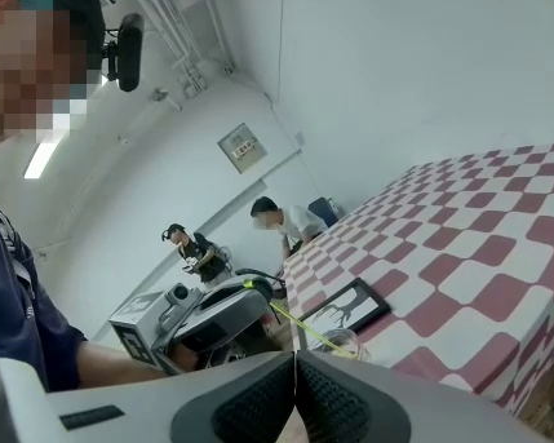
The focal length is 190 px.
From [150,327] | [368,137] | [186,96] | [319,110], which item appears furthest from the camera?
[186,96]

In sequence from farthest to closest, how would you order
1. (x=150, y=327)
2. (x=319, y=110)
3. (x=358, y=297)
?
(x=319, y=110)
(x=358, y=297)
(x=150, y=327)

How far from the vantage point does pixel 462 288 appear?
22.5cm

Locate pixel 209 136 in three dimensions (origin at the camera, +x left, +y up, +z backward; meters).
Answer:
(0.951, 1.217, -2.690)

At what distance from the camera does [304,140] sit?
8.055ft

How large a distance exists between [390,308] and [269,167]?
2.655 metres

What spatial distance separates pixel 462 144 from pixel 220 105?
2.879 metres

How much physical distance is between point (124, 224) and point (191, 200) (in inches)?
48.79

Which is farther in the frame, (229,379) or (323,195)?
(323,195)

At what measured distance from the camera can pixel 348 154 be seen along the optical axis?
171.6 centimetres

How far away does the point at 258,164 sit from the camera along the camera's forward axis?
2.762 metres

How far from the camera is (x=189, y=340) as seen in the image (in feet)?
0.546

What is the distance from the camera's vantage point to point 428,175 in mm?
772

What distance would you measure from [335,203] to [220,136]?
74.19 inches

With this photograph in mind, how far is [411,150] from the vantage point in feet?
3.225

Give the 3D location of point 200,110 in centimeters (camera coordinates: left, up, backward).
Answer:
(110.0, 161.3, -264.4)

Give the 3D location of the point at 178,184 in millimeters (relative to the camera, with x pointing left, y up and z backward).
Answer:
(1424, 569, -2754)

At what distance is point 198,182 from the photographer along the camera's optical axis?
2764mm

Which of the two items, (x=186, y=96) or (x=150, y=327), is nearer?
(x=150, y=327)

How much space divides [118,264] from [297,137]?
347.6cm

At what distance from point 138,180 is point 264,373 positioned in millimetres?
3452

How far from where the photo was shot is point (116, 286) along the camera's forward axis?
286.4 cm

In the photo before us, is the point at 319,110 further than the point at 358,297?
Yes
